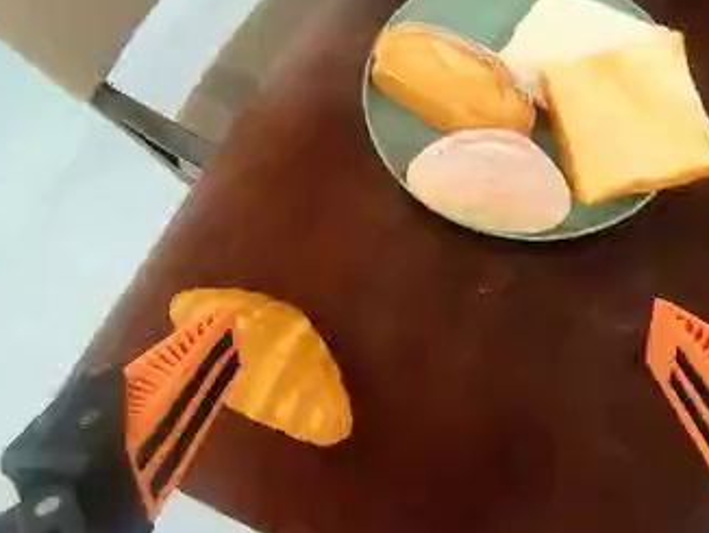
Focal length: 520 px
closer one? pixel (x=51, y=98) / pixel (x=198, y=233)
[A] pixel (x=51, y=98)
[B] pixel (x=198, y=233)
[B]
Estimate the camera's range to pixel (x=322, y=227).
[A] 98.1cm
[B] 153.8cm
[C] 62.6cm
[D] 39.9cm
[D]
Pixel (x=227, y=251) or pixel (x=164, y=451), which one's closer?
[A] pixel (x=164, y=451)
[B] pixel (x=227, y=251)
[A]
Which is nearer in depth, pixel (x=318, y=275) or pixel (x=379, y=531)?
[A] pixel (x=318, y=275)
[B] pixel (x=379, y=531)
[B]
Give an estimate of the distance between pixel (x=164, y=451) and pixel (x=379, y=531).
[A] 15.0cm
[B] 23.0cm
[B]
